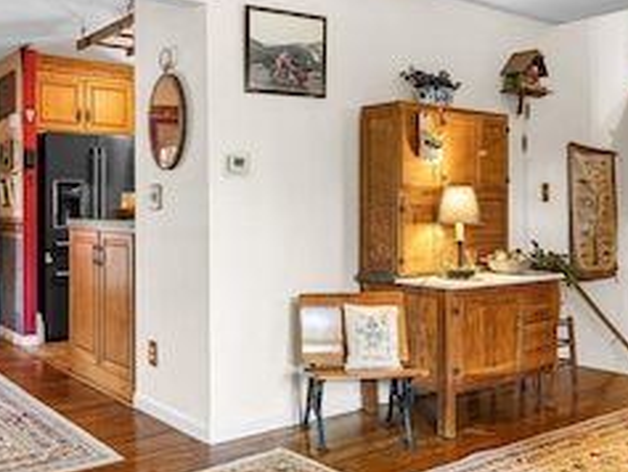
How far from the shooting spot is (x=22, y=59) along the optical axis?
5196 mm

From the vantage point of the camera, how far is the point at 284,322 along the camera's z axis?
12.3 ft

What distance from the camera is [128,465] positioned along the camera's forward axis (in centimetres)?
307

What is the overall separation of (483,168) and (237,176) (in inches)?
64.5

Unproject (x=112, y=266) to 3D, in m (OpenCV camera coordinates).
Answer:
(-1.26, 0.18, 4.17)

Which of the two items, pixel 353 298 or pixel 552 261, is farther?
pixel 552 261

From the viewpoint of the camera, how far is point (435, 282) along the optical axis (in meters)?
3.79

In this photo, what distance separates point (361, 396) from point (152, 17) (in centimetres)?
242

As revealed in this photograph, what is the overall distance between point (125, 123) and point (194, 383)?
10.2 feet

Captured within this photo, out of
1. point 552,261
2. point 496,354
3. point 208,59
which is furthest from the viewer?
point 552,261

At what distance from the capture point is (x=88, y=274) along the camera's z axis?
4420 mm

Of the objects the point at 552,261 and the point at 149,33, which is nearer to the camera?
the point at 149,33

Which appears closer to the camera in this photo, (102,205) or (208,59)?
(208,59)

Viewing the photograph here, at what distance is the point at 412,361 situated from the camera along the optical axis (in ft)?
12.4

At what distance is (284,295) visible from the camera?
12.3 feet

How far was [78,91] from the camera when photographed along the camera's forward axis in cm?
554

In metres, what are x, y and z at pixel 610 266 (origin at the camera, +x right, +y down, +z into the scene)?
(2.16, 0.20, 5.77)

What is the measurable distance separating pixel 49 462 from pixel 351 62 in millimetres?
2610

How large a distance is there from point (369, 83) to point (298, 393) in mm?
1787

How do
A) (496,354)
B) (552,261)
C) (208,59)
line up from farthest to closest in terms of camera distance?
(552,261), (496,354), (208,59)

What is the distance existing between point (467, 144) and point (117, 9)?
237 cm

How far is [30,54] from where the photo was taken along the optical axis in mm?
5193

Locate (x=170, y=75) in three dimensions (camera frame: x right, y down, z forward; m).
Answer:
(-0.77, -0.85, 3.56)
